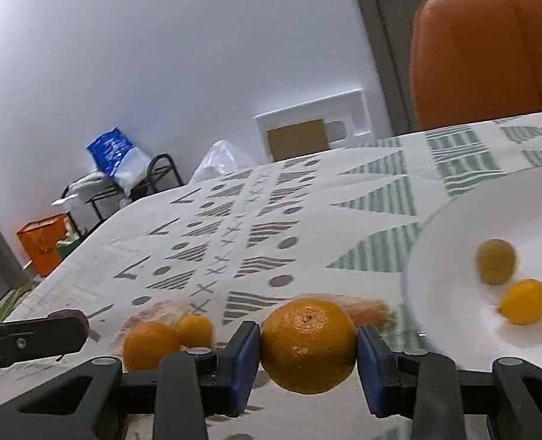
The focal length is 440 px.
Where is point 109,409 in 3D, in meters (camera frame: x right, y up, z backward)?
(-0.032, -0.036, -0.076)

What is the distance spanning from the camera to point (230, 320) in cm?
30.6

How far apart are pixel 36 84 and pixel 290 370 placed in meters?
2.42

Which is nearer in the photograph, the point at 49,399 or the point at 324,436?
the point at 49,399

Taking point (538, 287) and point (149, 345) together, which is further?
point (149, 345)

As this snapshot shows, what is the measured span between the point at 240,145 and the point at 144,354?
66.97 inches

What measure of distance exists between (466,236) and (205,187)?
15.61 inches

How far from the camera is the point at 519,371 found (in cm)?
7.7

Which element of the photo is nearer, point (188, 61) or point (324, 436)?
point (324, 436)

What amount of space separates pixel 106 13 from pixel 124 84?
1.156 feet

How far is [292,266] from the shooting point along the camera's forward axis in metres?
0.34

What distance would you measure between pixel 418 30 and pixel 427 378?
0.69 metres

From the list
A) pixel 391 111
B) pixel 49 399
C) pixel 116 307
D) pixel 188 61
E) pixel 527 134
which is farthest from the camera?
pixel 188 61

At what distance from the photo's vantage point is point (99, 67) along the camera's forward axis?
1903 mm

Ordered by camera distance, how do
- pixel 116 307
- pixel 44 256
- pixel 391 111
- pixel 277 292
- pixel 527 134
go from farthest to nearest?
pixel 44 256
pixel 391 111
pixel 527 134
pixel 116 307
pixel 277 292

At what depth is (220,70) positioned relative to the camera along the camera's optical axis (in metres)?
1.77

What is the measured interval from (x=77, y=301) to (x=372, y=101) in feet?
4.90

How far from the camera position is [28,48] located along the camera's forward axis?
1943 millimetres

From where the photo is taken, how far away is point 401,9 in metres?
1.46

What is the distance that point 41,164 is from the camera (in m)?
2.28

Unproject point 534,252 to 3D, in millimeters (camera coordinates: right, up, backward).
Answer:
(164, -20, -240)

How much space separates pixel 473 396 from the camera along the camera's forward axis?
0.265 ft

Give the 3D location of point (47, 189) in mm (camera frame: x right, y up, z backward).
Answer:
(-1320, 181, -2359)
